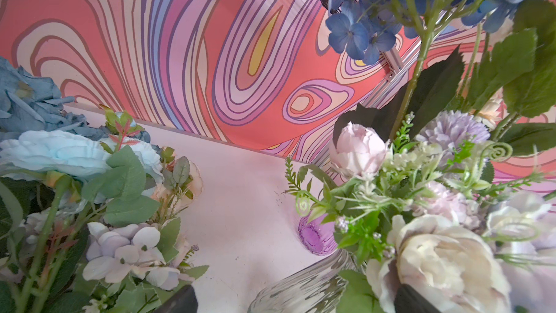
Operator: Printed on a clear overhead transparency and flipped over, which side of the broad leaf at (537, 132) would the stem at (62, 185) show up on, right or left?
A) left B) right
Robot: B
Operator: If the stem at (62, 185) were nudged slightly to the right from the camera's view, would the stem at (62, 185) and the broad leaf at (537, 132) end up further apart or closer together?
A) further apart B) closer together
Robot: B
